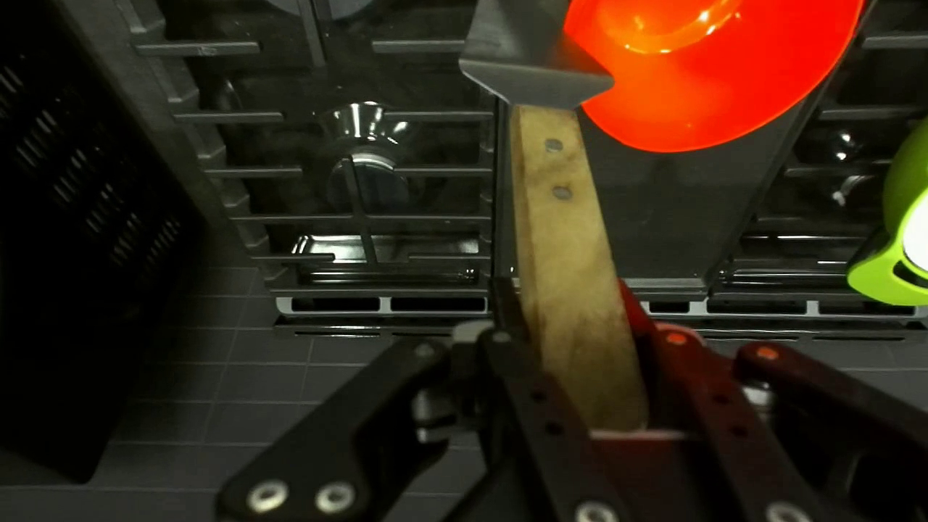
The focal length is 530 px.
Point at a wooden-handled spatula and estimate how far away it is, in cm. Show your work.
Pixel: (565, 225)
Edges: (518, 281), (612, 258)
Span in the image = √((612 − 518)² + (281 − 258)²) = 97 px
Physical span ≈ 2.9 cm
Depth = focal length × physical span / span in the image = 530 × 2.9 / 97 = 15.8 cm
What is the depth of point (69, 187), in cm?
44.9
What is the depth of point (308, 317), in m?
0.630
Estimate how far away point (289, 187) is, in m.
0.479
